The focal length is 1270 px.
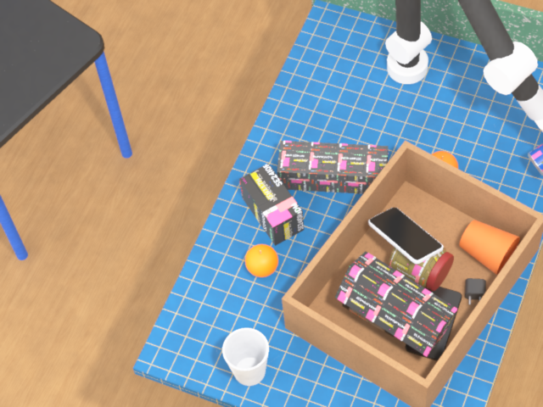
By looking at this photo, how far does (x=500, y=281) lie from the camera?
7.300 ft

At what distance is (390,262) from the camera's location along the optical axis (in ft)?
7.63

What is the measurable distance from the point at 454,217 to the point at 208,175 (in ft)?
3.15

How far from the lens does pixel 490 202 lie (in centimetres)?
234.2

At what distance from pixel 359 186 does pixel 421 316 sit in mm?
363

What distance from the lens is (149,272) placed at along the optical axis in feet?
10.19

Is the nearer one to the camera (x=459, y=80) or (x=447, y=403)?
(x=447, y=403)

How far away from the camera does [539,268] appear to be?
304.6 centimetres

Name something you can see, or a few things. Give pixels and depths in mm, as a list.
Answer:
- cup [246,355]: 2299 mm

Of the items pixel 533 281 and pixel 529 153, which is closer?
pixel 529 153

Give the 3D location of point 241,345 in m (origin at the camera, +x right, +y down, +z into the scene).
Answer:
(-0.054, 0.253, 2.269)

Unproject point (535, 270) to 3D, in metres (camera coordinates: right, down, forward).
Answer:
(0.632, 0.159, 3.044)

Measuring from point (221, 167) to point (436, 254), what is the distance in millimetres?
1061

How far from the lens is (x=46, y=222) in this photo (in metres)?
3.20

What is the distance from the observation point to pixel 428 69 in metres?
2.62

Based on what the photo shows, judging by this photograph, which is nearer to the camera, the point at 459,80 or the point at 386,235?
the point at 386,235

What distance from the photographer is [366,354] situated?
2184 mm

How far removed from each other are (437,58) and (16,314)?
119.6cm
